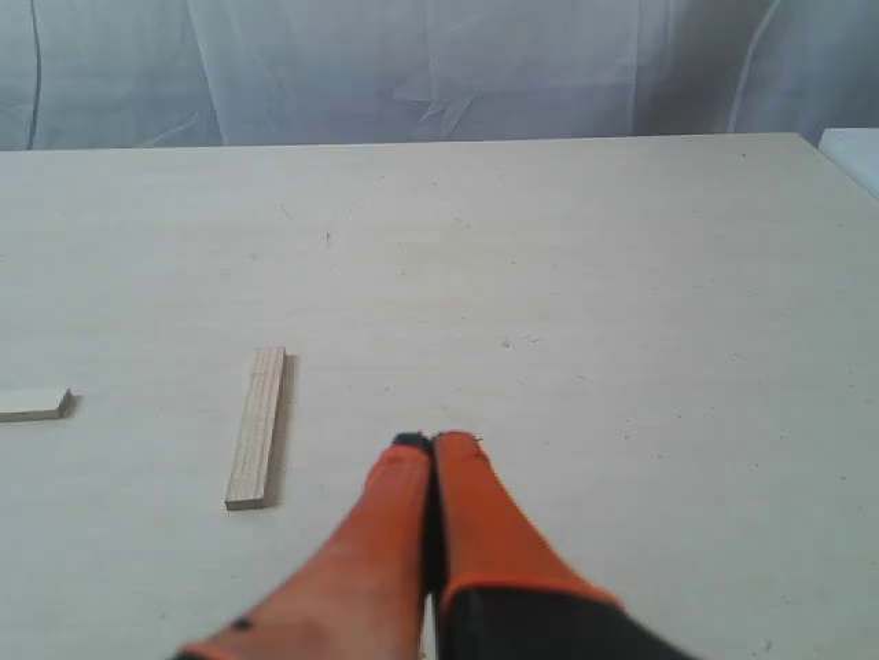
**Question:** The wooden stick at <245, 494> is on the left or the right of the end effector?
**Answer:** left

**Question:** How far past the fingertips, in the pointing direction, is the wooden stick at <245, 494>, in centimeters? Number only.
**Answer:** 16.8

